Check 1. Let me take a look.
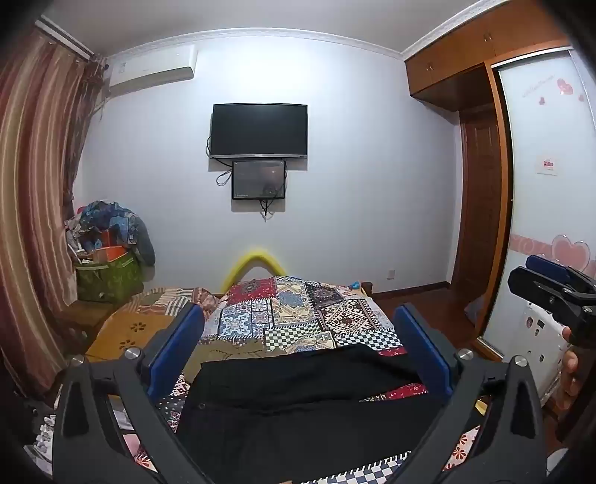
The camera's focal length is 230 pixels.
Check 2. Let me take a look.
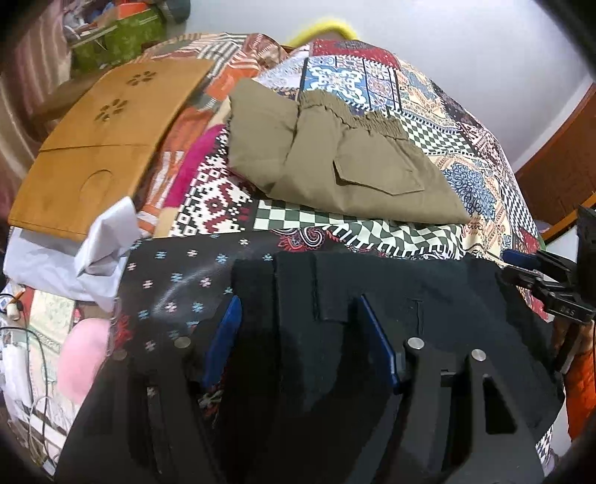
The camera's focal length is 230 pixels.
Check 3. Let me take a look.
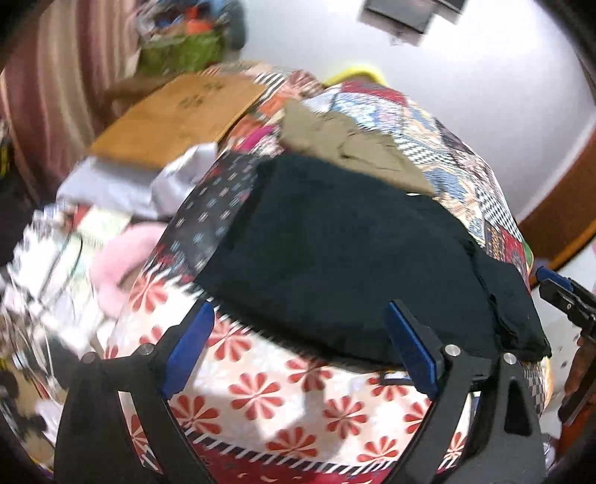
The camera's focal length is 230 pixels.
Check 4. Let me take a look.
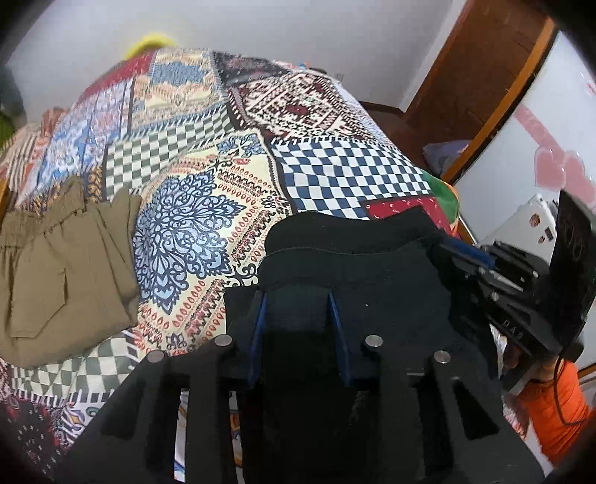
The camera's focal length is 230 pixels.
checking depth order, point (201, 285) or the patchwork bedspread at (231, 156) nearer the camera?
Point (201, 285)
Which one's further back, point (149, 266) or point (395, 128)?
Point (395, 128)
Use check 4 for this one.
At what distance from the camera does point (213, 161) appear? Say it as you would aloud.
Twenty-two centimetres
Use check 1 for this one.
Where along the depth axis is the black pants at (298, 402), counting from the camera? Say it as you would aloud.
Forty-one centimetres
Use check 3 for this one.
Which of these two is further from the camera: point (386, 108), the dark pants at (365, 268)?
Point (386, 108)
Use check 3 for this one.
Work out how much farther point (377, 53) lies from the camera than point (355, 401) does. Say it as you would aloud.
Ninety centimetres
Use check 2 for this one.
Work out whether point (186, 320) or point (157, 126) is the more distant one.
Point (157, 126)
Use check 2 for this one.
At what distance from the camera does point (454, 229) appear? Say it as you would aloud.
Twenty-five centimetres
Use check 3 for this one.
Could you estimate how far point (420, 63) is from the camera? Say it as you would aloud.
One hundred one centimetres
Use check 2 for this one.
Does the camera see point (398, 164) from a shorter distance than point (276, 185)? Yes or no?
No
